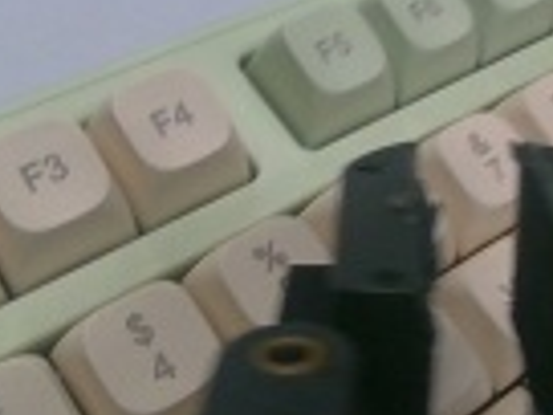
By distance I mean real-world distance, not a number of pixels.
Please give distance of pixel column 115, row 209 from pixel column 404, row 189.
Answer:
4.3 cm
Pixel column 404, row 189 — depth?
Answer:
9.3 cm
Along the viewing direction, how far away is pixel column 388, row 38?
Answer:
14.1 cm
What distance is pixel column 241, row 107 from the camera at?
Answer:
13.6 cm
Where along the depth axis is pixel column 115, row 209, counting from the camera?
Answer:
11.8 cm
If I'm looking through this camera, how far away is pixel column 254, row 91?
Answer:
13.8 cm
From this vantage point, how far off is pixel column 95, row 54?
Answer:
18.1 cm
